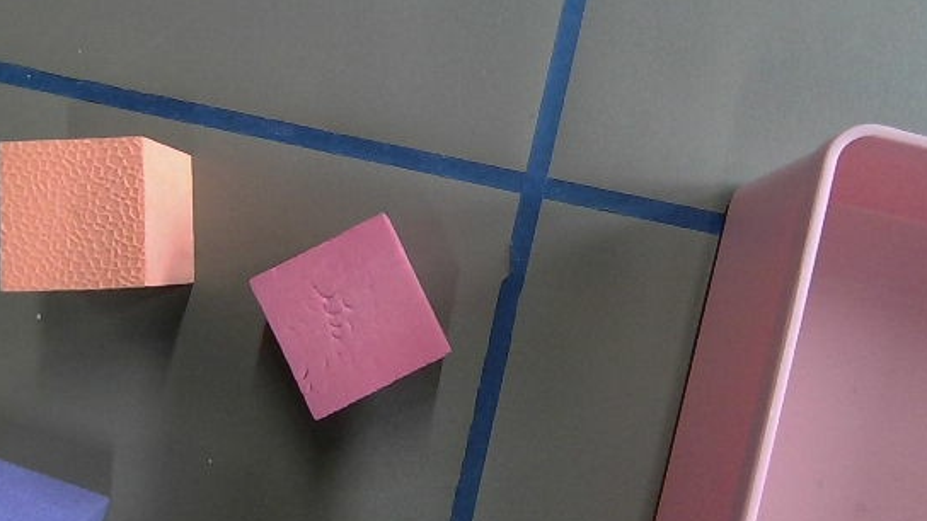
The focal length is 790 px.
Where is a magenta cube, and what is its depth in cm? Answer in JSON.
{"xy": [350, 337], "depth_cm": 30.8}
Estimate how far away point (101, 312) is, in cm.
37.3
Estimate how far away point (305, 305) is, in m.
0.309
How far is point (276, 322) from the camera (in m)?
0.309
